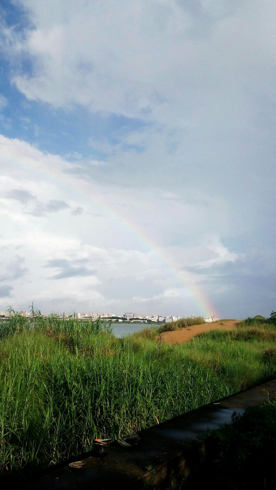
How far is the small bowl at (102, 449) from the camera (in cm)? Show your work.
Opposite edges: (93, 449), (108, 449)
Real size ≈ 14.9 cm
Apparent size = 108 - 93 = 15 px
Focal length ≈ 350 px
Depth = focal length × real size / apparent size = 350 × 14.9 / 15 = 347.7 cm
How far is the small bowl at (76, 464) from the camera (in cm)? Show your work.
Opposite edges: (68, 465), (85, 463)
Real size ≈ 14.9 cm
Apparent size = √((85 - 68)² + (465 - 463)²) = 17 px
Depth = focal length × real size / apparent size = 350 × 14.9 / 17 = 306.8 cm
